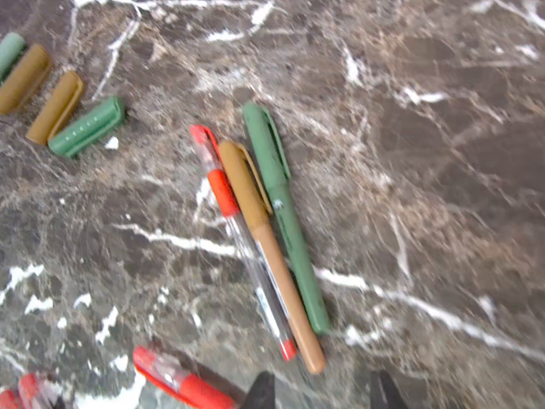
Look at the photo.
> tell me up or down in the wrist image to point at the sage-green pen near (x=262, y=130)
up
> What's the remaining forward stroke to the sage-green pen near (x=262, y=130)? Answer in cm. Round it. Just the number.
14
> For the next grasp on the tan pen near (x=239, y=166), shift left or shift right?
left
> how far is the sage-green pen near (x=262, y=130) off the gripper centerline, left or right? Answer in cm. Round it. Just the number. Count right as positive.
-4
